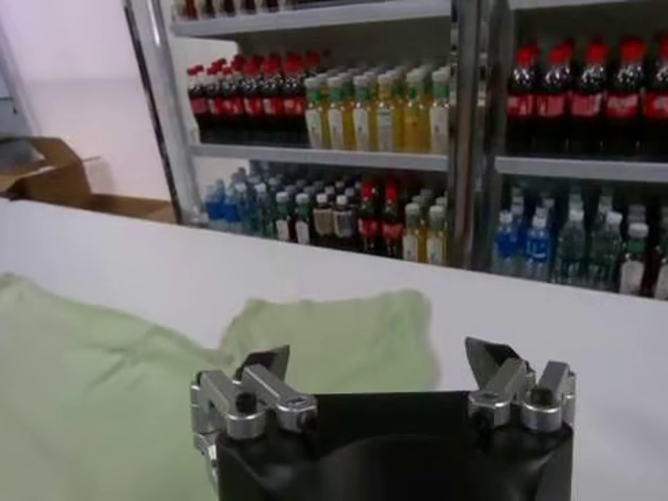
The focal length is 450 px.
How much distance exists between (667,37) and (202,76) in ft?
4.13

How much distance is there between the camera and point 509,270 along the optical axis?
3.820ft

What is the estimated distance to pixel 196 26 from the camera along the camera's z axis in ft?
4.43

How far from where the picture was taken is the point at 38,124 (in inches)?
113.49

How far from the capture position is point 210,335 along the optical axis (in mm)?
407

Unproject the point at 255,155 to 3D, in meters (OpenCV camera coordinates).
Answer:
(-0.238, -0.288, 1.403)

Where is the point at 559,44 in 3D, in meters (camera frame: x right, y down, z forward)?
(0.547, -0.498, 1.050)

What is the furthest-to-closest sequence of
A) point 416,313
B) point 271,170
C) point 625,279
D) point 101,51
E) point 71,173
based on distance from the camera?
point 71,173, point 101,51, point 271,170, point 625,279, point 416,313

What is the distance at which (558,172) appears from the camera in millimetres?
1011

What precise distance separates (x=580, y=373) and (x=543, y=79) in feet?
2.87

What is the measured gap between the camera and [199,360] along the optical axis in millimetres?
374

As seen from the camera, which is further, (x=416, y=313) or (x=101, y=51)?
(x=101, y=51)

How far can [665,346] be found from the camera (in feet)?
1.07

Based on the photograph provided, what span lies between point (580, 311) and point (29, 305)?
21.31 inches

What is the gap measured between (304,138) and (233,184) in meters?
0.40

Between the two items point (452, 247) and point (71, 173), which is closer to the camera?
point (452, 247)

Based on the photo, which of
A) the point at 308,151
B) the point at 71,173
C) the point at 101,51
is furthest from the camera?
the point at 71,173

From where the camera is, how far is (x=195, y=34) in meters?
1.38

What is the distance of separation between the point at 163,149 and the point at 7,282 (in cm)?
102.0

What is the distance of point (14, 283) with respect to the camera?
53.9 centimetres

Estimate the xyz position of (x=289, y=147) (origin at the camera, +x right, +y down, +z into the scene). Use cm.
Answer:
(-12.9, -30.3, 134.9)

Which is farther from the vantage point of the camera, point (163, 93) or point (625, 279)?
point (163, 93)

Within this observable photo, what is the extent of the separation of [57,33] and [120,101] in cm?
48.1
